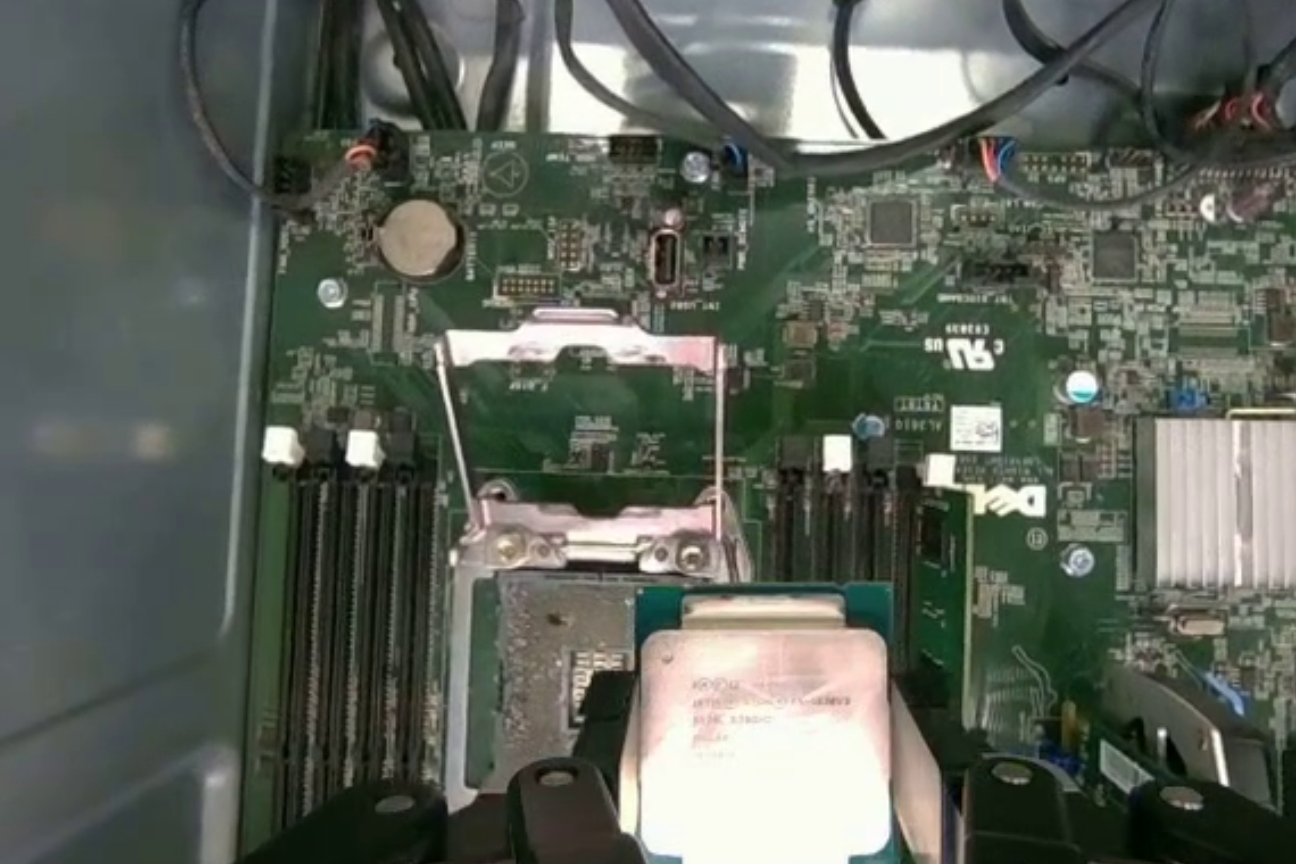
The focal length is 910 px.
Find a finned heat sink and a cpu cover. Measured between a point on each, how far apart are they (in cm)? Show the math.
Finned heat sink: at (1233, 508), depth ≈ 21.7 cm
Cpu cover: at (580, 344), depth ≈ 23.4 cm
Offset in the image plane ≈ 16.5 cm
Depth offset = 23.4 - 21.7 = 1.7 cm
Straight-line distance = √(offset in the image plane² + depth offset²) = √(16.5² + 1.7²) = 16.6 cm
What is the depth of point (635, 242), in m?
0.237
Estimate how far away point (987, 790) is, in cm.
10.6
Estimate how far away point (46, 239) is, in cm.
16.2
